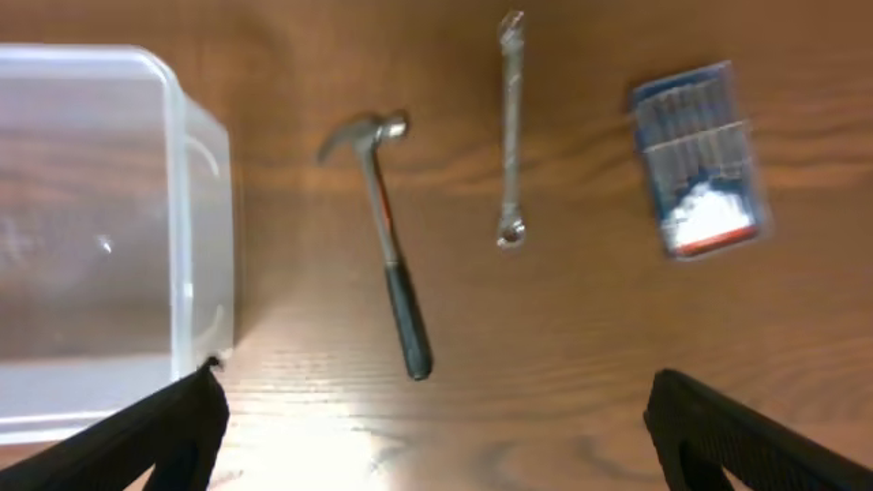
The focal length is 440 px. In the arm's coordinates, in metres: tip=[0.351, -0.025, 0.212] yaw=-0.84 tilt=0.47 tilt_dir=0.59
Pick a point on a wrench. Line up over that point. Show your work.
Wrench: at (512, 137)
Going straight down, the gripper lands at: (410, 305)
Error right in the picture: about 0.072 m
Error up in the picture: about 0.122 m
Picture right, in the arm's axes = (cos(yaw), sin(yaw)) = (cos(-0.84), sin(-0.84)) = (0.667, -0.745)
Picture up, in the arm's axes = (-sin(yaw), cos(yaw)) = (0.745, 0.667)
Move = error right * picture right + error up * picture up = 0.072 * (0.667, -0.745) + 0.122 * (0.745, 0.667) = (0.139, 0.028) m
Target = tip + move = (0.351, -0.025) + (0.139, 0.028) = (0.490, 0.003) m
Length of the move = sqrt(0.139^2 + 0.028^2) = 0.142 m
Already lined up (within 0.02 m)? 0.142 >= 0.02, so no
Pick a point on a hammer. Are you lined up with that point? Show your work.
Hammer: at (385, 246)
Going straight down, the gripper lands at: (410, 305)
Error right in the picture: about -0.019 m
Error up in the picture: about 0.042 m
Picture right, in the arm's axes = (cos(yaw), sin(yaw)) = (cos(-0.84), sin(-0.84)) = (0.667, -0.745)
Picture up, in the arm's axes = (-sin(yaw), cos(yaw)) = (0.745, 0.667)
Move = error right * picture right + error up * picture up = -0.019 * (0.667, -0.745) + 0.042 * (0.745, 0.667) = (0.019, 0.042) m
Target = tip + move = (0.351, -0.025) + (0.019, 0.042) = (0.370, 0.017) m
Length of the move = sqrt(0.019^2 + 0.042^2) = 0.046 m
Lined up (within 0.02 m)? 0.046 >= 0.02, so no
